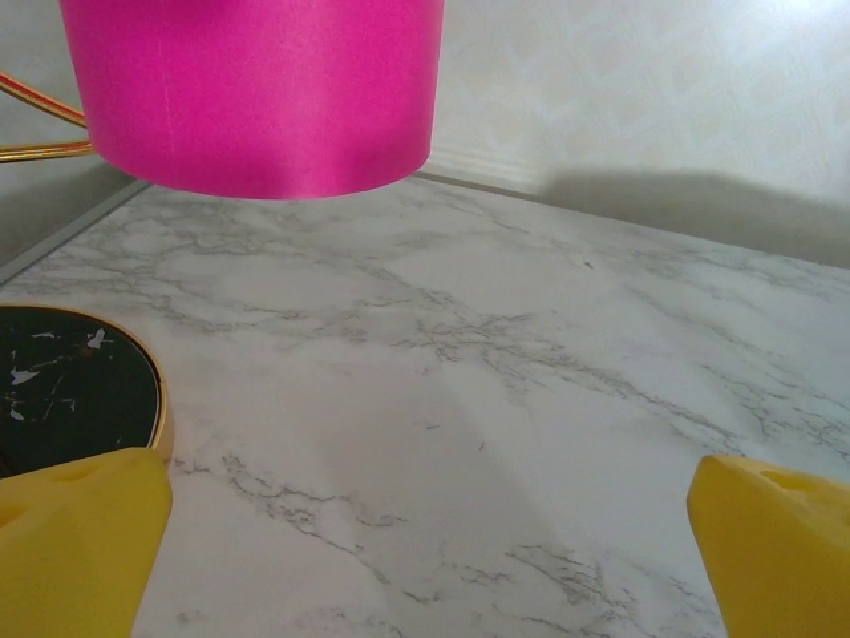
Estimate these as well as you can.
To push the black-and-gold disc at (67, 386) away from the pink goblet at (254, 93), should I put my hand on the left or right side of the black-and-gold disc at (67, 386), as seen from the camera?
right
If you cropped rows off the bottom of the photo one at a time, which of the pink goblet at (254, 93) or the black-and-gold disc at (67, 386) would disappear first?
the black-and-gold disc
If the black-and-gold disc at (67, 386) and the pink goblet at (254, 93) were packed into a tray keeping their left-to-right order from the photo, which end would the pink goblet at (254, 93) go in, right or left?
right
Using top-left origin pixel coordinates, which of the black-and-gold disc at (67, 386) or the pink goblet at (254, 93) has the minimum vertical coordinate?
the pink goblet
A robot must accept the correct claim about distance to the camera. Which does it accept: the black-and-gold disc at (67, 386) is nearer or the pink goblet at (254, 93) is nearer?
the pink goblet is nearer
